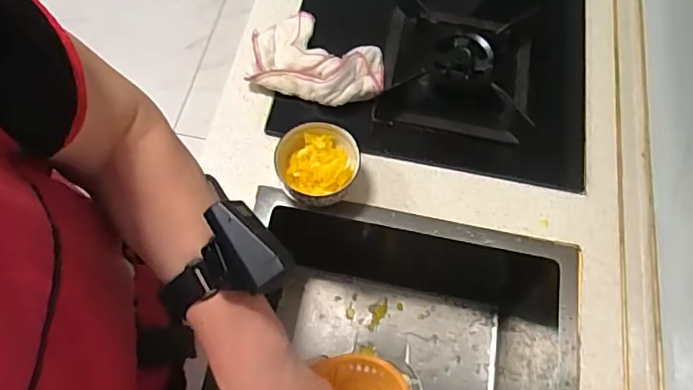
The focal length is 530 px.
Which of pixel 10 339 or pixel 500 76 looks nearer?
pixel 10 339

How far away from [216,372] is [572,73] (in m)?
0.723

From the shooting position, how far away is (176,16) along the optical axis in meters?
1.535

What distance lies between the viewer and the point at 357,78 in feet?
2.344

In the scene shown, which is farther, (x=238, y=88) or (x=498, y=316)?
(x=498, y=316)

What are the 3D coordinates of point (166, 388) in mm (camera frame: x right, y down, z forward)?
(-167, 180, 494)

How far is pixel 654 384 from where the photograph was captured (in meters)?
0.588

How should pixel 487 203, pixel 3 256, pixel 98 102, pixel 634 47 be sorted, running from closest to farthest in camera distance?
1. pixel 3 256
2. pixel 98 102
3. pixel 487 203
4. pixel 634 47

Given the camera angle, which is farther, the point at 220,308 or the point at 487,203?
the point at 487,203

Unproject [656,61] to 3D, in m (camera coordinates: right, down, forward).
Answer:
(0.437, -0.189, 0.751)

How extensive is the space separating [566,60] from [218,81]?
3.257 ft

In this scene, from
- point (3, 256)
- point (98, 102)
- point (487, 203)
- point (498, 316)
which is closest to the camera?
point (3, 256)

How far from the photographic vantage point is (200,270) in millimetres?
370

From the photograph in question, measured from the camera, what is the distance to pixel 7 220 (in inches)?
10.22

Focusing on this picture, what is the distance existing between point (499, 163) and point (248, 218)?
1.492 feet

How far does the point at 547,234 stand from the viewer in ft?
2.293

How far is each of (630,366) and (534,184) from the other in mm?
248

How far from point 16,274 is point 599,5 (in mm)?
866

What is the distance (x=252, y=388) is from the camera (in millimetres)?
368

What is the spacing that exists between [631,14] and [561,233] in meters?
0.373

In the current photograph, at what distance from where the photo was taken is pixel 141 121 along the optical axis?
37.2 centimetres

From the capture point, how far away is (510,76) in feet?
2.370

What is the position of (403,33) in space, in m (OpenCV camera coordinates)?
(0.083, -0.236, 0.779)
